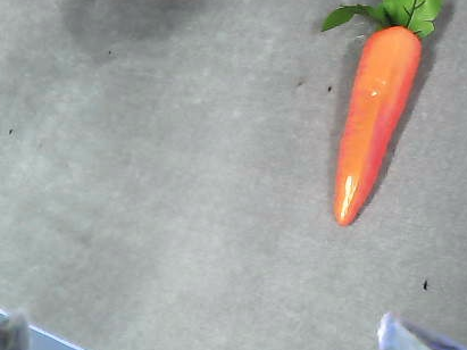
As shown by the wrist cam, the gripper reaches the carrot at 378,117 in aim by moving up.
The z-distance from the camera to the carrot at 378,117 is 34.4 centimetres.
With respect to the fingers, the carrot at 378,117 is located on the right.
